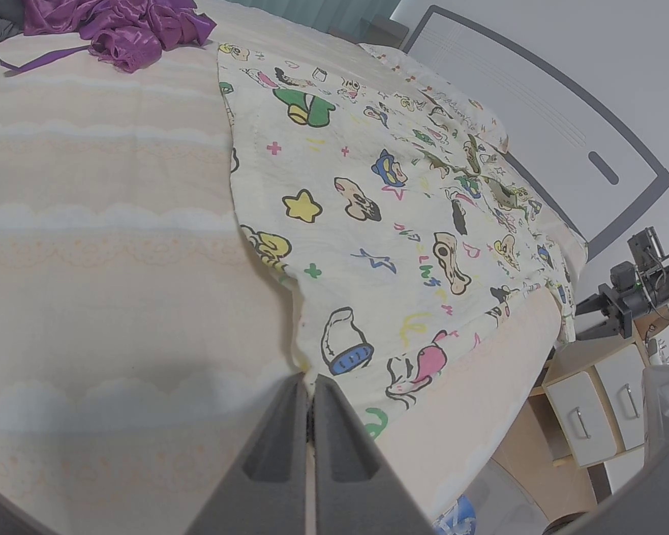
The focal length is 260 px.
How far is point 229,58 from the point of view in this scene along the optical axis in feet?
0.79

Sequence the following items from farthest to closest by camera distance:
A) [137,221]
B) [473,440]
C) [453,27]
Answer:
1. [453,27]
2. [473,440]
3. [137,221]

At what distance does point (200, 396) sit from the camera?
7.4cm

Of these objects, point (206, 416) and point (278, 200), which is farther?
point (278, 200)

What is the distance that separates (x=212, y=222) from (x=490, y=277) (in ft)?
0.68

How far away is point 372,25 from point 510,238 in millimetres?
1819

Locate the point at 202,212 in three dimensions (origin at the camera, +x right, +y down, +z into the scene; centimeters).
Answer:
(-6.4, -2.6, 11.5)

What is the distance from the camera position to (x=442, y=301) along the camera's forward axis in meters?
0.15

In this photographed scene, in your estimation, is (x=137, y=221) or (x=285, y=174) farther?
(x=285, y=174)

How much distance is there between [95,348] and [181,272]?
0.04 m

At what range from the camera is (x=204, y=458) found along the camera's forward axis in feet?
0.21

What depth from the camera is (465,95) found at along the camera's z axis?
0.79m

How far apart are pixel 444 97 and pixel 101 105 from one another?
1.00 metres

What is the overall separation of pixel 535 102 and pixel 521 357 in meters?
1.24

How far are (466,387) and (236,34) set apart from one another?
23.17 inches

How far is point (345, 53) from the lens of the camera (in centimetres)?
71.2

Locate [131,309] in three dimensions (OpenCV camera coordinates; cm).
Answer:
(-7.0, 1.6, 7.6)

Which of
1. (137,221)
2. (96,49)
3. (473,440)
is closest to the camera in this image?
(137,221)

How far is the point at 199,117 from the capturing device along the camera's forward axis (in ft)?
0.52

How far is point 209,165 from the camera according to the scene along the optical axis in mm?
137

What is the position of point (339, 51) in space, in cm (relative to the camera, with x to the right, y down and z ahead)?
(3.2, -69.1, 68.7)

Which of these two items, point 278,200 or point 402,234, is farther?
point 402,234

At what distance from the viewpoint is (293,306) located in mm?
106
